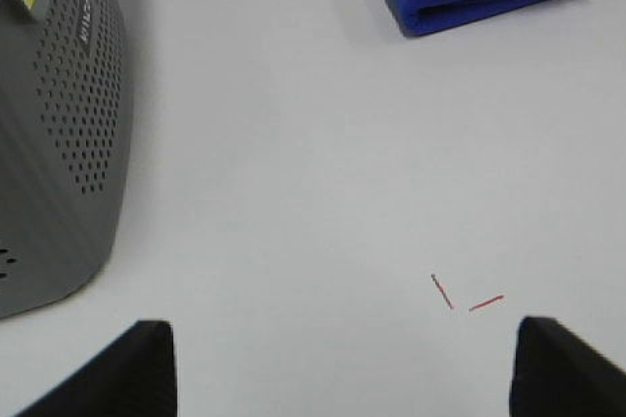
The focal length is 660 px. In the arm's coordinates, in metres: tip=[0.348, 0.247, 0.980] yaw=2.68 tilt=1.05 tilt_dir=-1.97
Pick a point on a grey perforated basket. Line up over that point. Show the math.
Grey perforated basket: at (16, 156)
Going straight down, the gripper lands: below the picture
Offset right in the picture: about -0.175 m
Offset up in the picture: about 0.177 m
Picture right, in the arm's axes = (cos(yaw), sin(yaw)) = (cos(2.68), sin(2.68)) = (-0.895, 0.445)
Picture up, in the arm's axes = (-sin(yaw), cos(yaw)) = (-0.445, -0.895)
Move = offset right * picture right + offset up * picture up = -0.175 * (-0.895, 0.445) + 0.177 * (-0.445, -0.895) = (0.078, -0.236) m
New position = tip + move = (0.348, 0.247) + (0.078, -0.236) = (0.426, 0.011) m
Distance to move = sqrt(0.078^2 + (-0.236)^2) = 0.249 m
Lined up before the move (within 0.02 m)? 0.249 >= 0.02, so no
